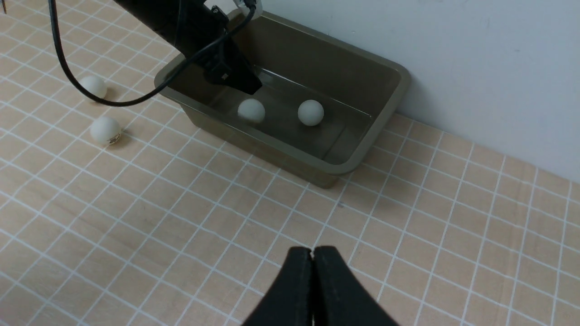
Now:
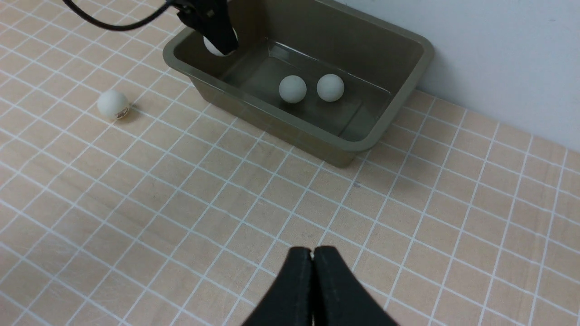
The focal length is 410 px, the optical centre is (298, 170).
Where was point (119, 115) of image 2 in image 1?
[112, 140]
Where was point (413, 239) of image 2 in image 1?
[394, 256]
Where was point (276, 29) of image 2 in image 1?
[262, 57]
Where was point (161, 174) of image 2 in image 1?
[152, 198]
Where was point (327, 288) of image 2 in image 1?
on the gripper
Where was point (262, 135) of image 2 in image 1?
[249, 158]
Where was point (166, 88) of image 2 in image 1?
[156, 114]
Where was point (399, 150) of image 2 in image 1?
[380, 171]
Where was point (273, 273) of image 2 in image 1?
[260, 292]
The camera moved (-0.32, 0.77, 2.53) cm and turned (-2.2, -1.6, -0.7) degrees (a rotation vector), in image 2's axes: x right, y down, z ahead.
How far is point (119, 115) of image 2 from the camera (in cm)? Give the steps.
In image 1: (112, 140)
Lens distortion: small
With the camera's turn undone = (112, 140) rotated by (2.2, 1.6, 0.7) degrees = (125, 122)
Parallax in y = 122 − 115 = 7 px, too small to triangulate
Depth ≈ 57.1 cm
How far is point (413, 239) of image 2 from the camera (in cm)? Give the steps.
In image 1: (394, 256)
Lens distortion: small
With the camera's turn undone = (394, 256) rotated by (2.2, 1.6, 0.7) degrees = (404, 241)
Parallax in x = 404 − 413 = -9 px, too small to triangulate
Depth ≈ 49.4 cm
